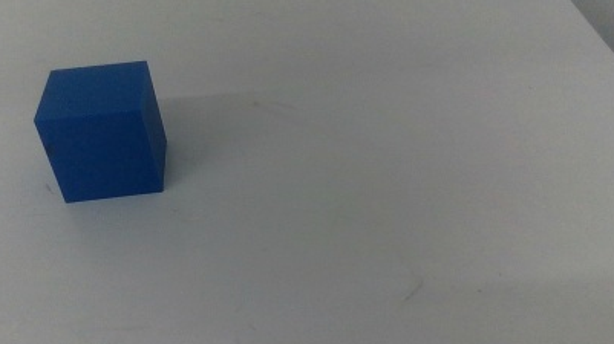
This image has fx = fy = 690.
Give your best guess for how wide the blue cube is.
6.4 cm

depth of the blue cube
34.1 cm

